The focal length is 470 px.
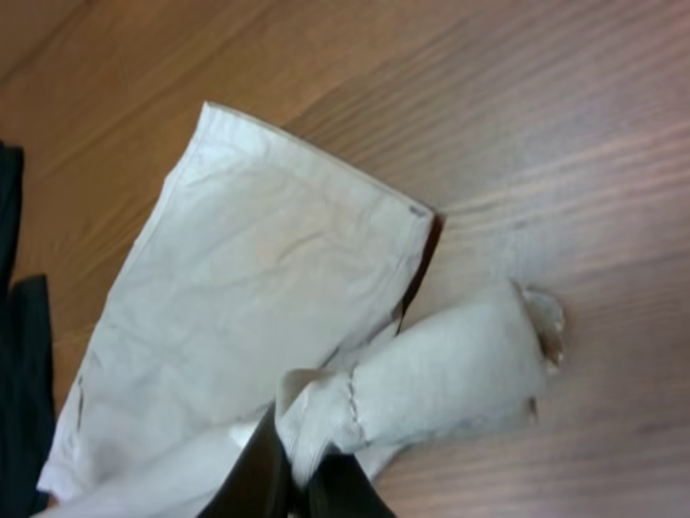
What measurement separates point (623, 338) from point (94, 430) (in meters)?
0.529

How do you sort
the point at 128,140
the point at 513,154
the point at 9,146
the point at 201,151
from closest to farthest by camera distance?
the point at 513,154
the point at 201,151
the point at 128,140
the point at 9,146

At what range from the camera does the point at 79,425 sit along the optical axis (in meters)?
0.526

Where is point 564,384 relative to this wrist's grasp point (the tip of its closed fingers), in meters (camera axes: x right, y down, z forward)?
(0.149, 0.046, 0.218)

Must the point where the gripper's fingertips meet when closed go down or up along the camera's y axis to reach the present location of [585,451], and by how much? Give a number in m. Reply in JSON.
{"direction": "down", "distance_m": 0.086}

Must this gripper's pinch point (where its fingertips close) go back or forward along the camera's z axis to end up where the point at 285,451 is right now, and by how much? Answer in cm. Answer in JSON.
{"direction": "back", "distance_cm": 2.3}

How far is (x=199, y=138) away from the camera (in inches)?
17.64

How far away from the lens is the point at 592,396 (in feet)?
1.004

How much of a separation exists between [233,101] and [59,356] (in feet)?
1.298

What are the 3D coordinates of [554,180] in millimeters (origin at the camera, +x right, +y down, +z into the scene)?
(133, -51, 314)

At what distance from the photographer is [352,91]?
1.230ft

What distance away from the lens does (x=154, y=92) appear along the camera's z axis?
477mm

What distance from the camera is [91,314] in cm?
52.8

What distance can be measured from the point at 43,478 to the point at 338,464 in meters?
0.652

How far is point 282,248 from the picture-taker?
0.406 meters

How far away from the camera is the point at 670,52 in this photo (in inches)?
11.31

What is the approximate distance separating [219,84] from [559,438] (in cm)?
40.3

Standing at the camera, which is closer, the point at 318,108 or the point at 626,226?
the point at 626,226

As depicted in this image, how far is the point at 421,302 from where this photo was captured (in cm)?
35.3

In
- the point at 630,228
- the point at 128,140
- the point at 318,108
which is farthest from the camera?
the point at 128,140

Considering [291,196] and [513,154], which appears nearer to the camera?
[513,154]

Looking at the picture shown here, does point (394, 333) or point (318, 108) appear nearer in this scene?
point (394, 333)

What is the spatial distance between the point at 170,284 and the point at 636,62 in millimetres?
419

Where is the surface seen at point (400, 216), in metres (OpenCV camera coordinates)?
(0.041, -0.032, 0.359)

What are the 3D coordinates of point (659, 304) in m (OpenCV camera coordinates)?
(0.182, 0.026, 0.291)

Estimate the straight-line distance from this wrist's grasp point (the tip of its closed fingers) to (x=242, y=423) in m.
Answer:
0.361

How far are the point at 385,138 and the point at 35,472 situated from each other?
59.7cm
